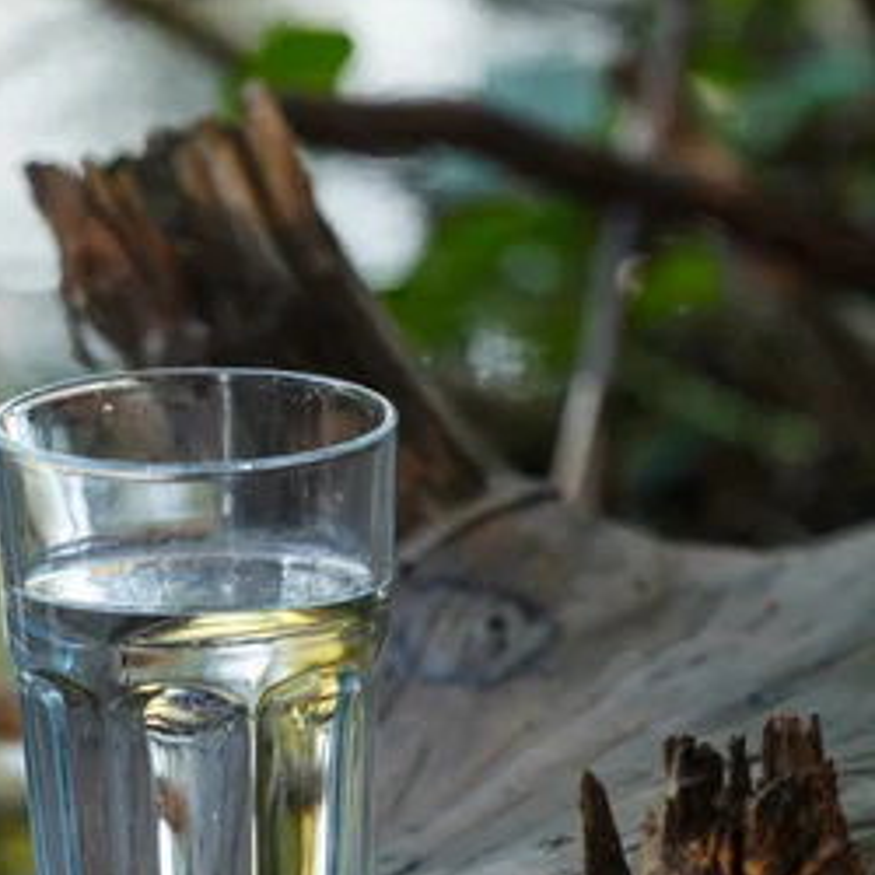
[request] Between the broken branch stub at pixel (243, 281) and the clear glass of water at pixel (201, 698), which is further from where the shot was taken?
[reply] The broken branch stub, by depth.
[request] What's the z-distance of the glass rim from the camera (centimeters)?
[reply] Roughly 73.2cm.
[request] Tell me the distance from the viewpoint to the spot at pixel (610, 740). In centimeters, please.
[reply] Estimated at 88.7cm.
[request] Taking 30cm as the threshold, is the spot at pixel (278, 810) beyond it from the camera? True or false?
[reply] True.
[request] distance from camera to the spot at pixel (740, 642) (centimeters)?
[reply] 92.2cm from the camera.
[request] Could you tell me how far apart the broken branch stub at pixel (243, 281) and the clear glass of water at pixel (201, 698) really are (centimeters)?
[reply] Somewhere around 23.9cm.
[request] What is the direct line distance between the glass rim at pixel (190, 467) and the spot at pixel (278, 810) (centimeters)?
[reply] Around 8.0cm, point to point.
